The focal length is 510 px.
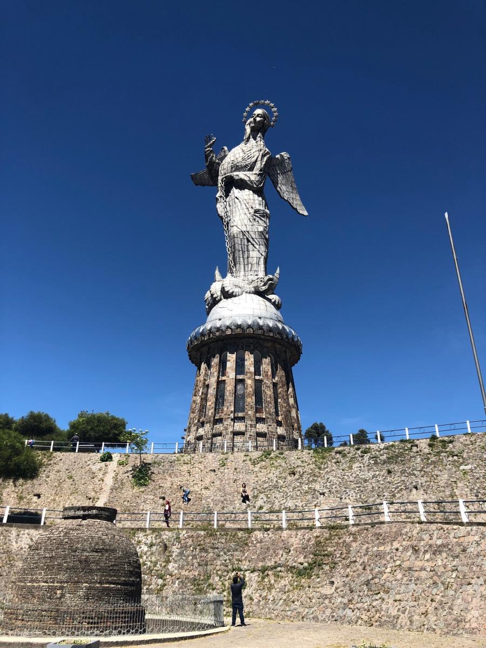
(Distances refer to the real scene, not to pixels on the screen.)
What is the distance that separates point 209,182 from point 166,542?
1595 inches

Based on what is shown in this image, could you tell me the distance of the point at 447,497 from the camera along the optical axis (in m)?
25.7

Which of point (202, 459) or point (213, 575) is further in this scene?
point (202, 459)

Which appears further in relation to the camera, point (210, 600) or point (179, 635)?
point (210, 600)

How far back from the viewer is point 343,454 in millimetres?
31516

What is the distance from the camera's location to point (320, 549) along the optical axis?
68.3 feet

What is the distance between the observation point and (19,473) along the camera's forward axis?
32.9m

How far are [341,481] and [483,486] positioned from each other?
7544mm

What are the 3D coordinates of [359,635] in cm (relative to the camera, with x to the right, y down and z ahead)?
(341, 913, 1484)

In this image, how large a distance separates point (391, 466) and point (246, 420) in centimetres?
1523

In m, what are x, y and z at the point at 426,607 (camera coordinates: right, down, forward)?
(5.63, 8.69, 15.52)

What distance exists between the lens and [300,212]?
5166 centimetres

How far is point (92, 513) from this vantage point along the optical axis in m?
15.9

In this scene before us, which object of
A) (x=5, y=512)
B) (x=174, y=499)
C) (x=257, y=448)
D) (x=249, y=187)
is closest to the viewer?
(x=5, y=512)

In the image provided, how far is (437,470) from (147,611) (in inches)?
674

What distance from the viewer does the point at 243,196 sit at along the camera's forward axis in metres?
49.6

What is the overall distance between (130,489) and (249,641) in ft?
64.3

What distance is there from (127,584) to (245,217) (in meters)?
38.5

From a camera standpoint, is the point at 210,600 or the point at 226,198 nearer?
the point at 210,600

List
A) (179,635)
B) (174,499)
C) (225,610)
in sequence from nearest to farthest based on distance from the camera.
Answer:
(179,635) → (225,610) → (174,499)

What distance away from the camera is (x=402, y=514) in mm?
24609

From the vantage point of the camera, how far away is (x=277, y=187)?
52625mm

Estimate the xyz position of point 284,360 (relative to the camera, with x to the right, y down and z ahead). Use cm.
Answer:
(381, 341, 4675)
